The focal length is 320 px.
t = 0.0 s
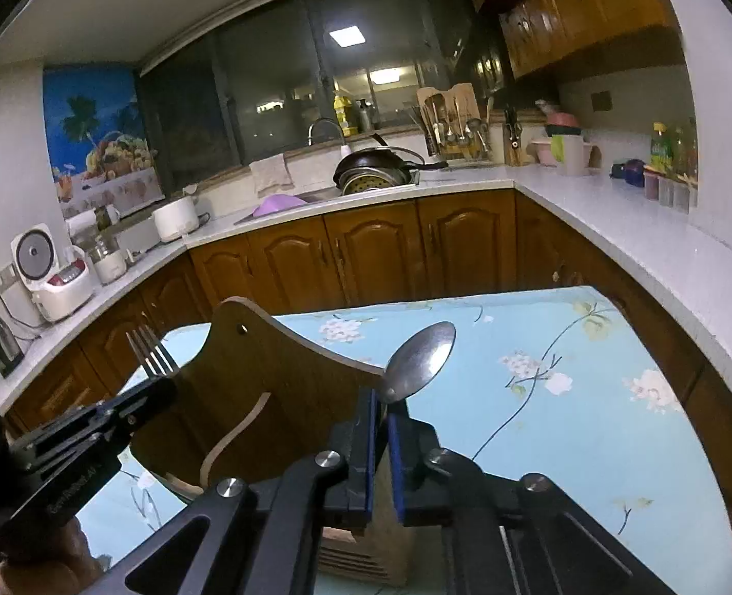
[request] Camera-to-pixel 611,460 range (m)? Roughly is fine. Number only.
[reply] 0.17
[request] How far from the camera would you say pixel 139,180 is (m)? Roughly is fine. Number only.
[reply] 1.66
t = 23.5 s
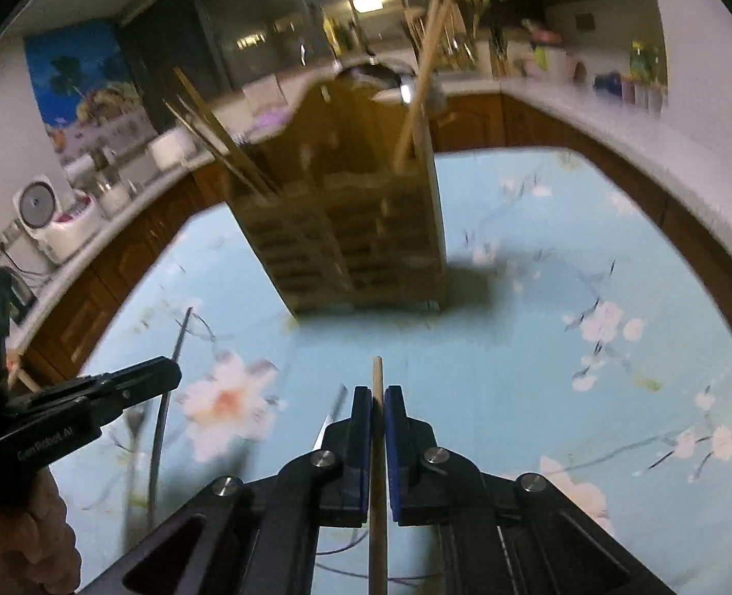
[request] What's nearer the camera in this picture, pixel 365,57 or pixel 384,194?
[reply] pixel 384,194
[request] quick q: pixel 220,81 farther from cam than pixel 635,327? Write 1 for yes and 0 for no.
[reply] 1
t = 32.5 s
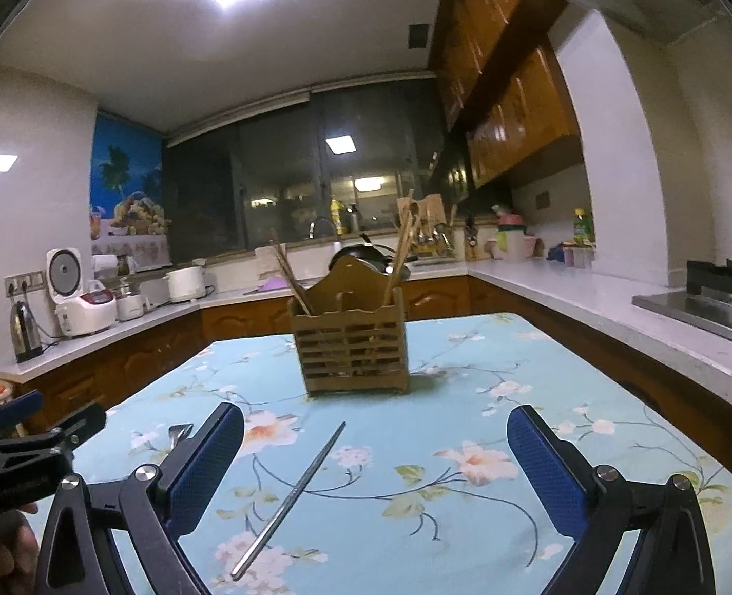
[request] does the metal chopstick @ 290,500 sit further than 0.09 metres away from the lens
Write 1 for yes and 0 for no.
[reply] 1
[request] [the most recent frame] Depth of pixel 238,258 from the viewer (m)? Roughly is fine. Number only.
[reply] 2.12
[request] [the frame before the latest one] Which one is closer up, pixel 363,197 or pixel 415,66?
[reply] pixel 363,197
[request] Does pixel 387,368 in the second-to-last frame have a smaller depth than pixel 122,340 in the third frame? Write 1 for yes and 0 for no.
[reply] 1
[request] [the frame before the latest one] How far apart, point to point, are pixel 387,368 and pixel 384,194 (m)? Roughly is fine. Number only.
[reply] 0.12
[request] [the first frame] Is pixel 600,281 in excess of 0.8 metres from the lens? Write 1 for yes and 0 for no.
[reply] 0
